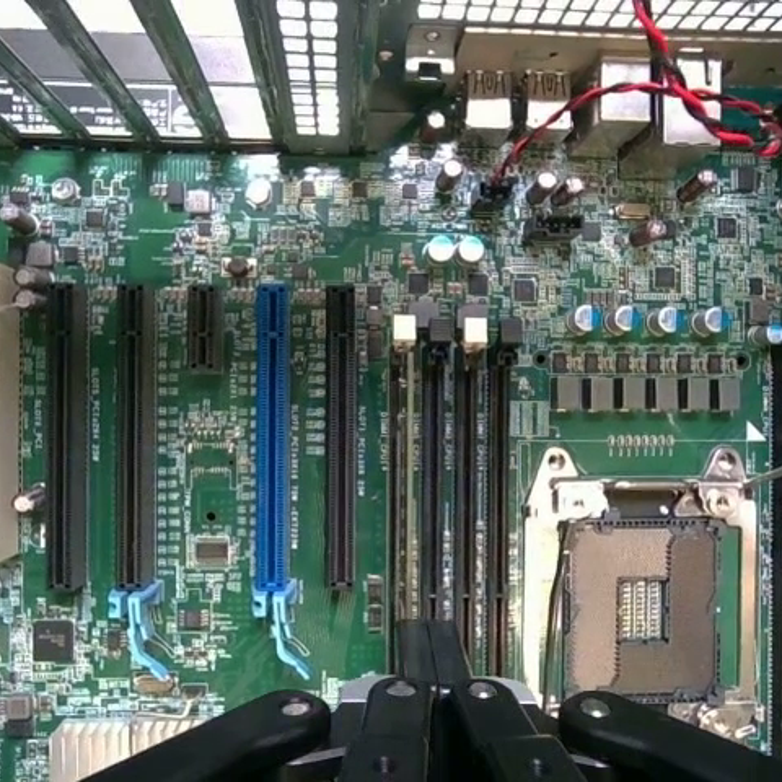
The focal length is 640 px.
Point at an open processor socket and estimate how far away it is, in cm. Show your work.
Pixel: (642, 603)
Opposite edges: (523, 584), (756, 584)
Apparent size = 756 - 523 = 233 px
Real size ≈ 7.7 cm
Depth = focal length × real size / apparent size = 640 × 7.7 / 233 = 21.2 cm
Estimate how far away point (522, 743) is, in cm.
8.3
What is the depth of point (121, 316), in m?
0.19
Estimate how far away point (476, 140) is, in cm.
19.7
